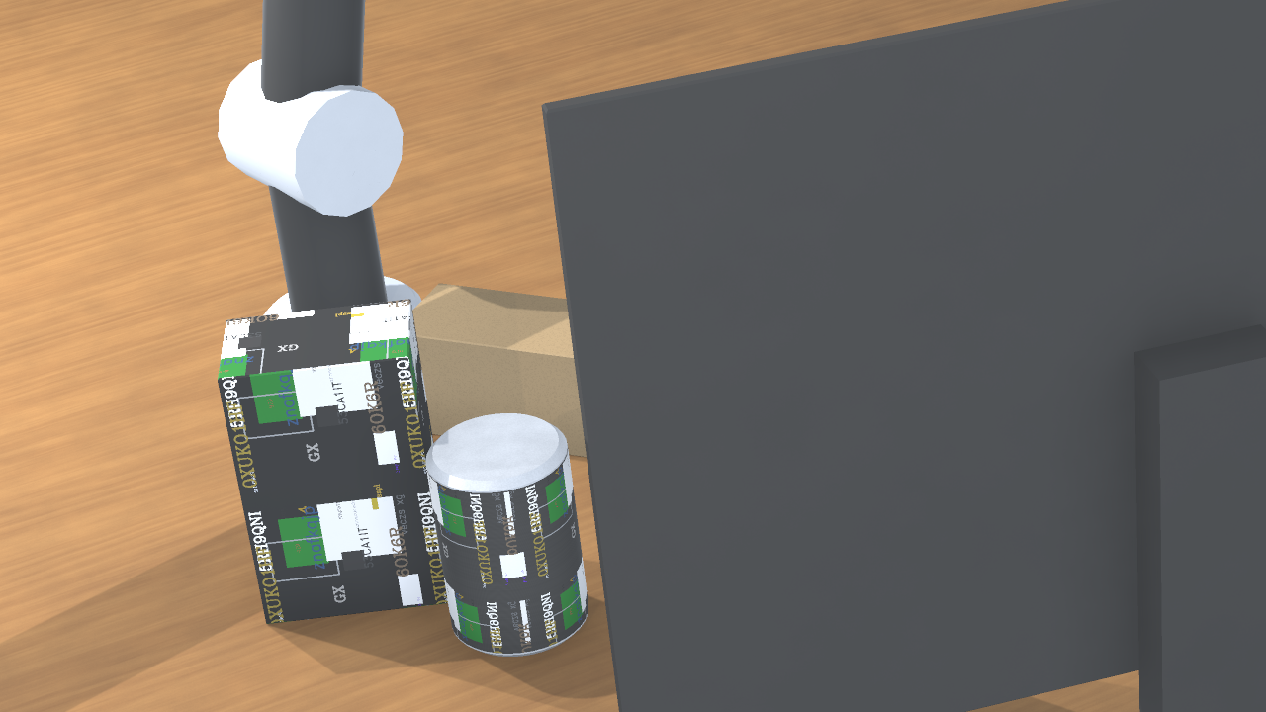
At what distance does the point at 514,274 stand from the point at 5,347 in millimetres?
337

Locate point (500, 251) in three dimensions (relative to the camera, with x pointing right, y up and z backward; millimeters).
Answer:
(-89, 70, -1884)

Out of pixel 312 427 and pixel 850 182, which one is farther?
pixel 312 427

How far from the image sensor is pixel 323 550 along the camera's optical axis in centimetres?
150.4

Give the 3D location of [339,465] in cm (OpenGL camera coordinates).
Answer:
(-15.5, -5.8, -147.9)

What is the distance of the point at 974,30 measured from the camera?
1.050 metres

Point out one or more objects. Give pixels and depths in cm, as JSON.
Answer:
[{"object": "box", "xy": [333, 459], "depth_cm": 147.7}]

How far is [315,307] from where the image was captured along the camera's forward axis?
67.99 inches

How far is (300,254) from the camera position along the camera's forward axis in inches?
67.36

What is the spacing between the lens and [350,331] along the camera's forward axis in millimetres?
1479

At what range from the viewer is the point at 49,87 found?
7.249 feet

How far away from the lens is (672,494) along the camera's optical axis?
1113mm

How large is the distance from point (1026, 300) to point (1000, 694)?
0.190 metres

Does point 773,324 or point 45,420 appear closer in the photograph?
point 773,324

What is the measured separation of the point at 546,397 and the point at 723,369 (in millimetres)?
548

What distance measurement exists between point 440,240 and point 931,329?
2.760 ft

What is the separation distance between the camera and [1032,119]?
1.074 meters
